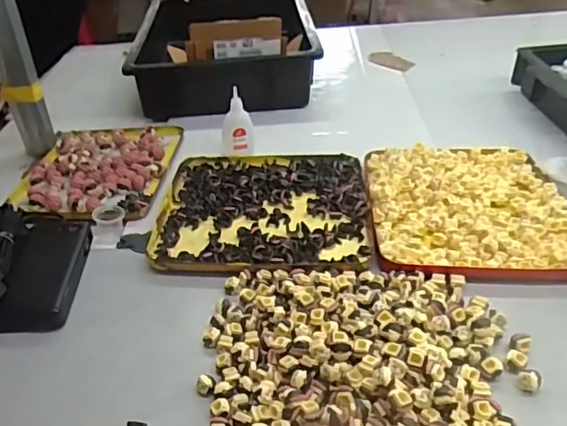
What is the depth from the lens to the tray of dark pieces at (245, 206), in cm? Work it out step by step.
Edges: (150, 231), (371, 226)
Physical size across the line of sight ≈ 26.6 cm
Size in the image = √((371 − 150)² + (231 − 226)²) = 221 px
Focal length ≈ 520 px
Distance = focal length × physical size ÷ size in the image = 520 × 26.6 ÷ 221 = 62.6 cm
